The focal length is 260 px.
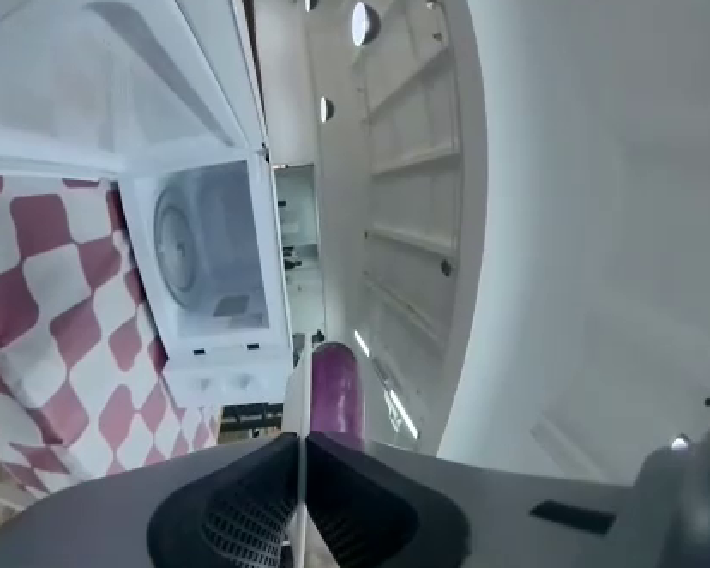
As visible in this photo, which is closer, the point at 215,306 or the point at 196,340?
the point at 196,340

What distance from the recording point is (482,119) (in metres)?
1.340

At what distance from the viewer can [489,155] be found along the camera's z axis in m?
1.382

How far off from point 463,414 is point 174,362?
7.406 feet

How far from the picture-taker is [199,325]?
1.443 feet

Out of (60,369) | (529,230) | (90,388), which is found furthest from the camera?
(529,230)

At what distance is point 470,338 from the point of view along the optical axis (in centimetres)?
174.2

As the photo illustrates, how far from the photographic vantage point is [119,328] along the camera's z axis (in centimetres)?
28.6

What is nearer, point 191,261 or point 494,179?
point 191,261

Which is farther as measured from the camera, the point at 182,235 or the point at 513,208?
the point at 513,208

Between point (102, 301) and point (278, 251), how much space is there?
10.97 inches

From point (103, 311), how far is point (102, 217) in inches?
5.77

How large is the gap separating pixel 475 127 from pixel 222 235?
155.0cm

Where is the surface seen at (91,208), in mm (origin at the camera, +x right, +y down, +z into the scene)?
(-362, -119, 246)

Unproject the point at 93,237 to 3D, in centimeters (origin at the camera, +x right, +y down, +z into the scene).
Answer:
(-35.7, -7.5, 24.8)

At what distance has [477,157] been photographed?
1455 mm

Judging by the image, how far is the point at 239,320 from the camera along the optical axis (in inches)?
18.55

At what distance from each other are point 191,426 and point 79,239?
0.472m

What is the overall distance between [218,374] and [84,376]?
0.762 feet

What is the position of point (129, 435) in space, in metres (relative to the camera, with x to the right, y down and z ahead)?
(-0.324, 0.225, 0.253)

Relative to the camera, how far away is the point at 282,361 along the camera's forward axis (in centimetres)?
43.7

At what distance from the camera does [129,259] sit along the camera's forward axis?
33.4 cm

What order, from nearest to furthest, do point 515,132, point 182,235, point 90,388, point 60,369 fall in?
point 60,369 < point 90,388 < point 182,235 < point 515,132
